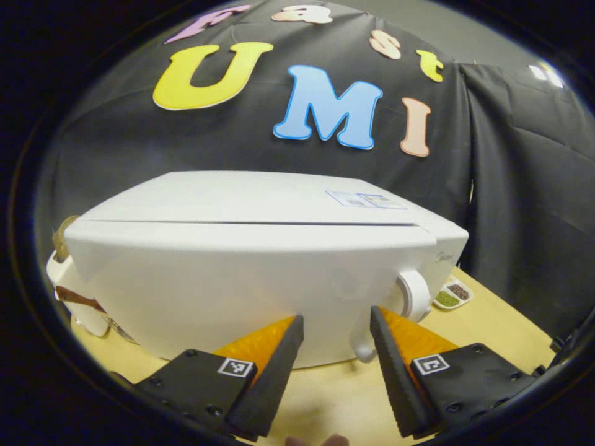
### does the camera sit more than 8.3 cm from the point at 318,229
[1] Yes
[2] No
[1]

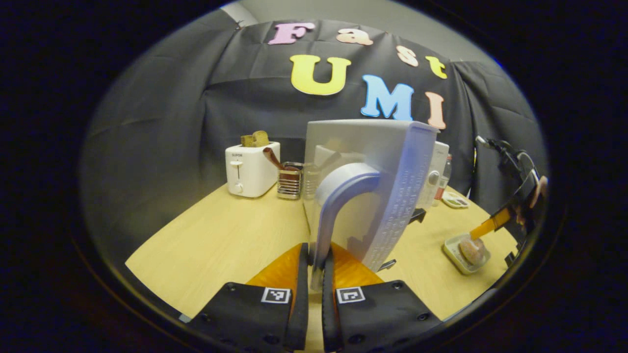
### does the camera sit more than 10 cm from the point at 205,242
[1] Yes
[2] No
[1]

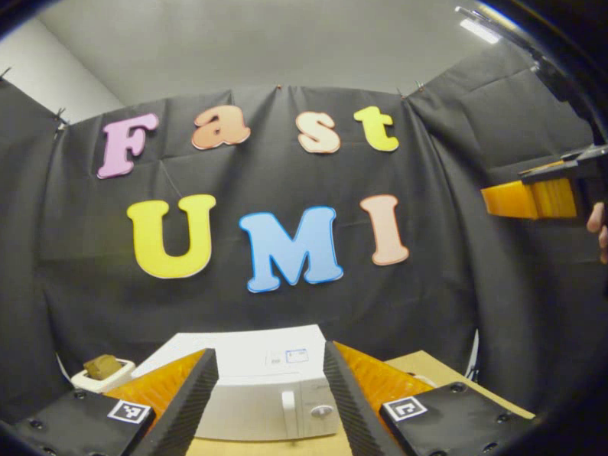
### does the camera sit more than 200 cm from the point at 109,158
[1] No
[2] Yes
[1]

